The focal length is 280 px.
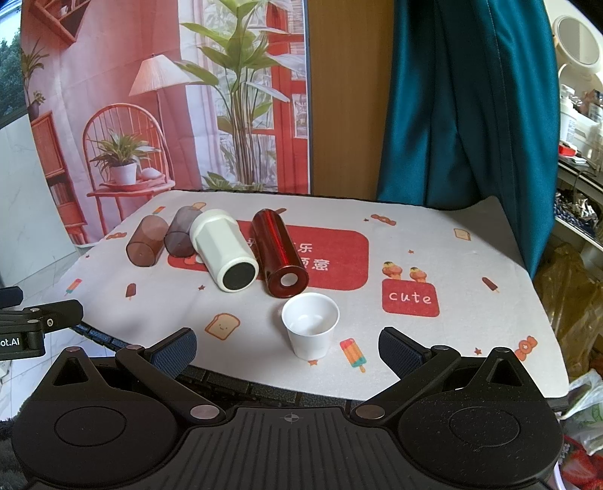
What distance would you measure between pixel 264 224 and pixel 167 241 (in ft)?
0.626

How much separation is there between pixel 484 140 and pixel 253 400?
0.593 metres

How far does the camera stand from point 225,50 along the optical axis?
25.78 inches

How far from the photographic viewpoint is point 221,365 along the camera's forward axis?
0.339m

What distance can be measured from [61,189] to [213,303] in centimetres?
115.0

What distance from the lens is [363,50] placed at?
518 millimetres

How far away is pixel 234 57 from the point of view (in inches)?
26.46

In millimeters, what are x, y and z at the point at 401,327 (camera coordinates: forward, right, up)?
(370, 157, -93)

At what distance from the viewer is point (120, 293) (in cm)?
44.6

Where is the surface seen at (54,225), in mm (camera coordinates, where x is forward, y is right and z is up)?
(1225, -1424, 222)

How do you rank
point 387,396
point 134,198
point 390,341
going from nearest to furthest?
point 387,396, point 390,341, point 134,198

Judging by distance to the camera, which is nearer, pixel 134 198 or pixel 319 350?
pixel 319 350

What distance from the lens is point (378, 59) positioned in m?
0.502

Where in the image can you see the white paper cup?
(309,328)

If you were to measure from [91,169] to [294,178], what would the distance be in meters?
0.852

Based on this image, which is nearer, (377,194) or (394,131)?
(394,131)

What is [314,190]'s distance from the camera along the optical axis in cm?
93.3

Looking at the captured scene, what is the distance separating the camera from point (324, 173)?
2.791 feet
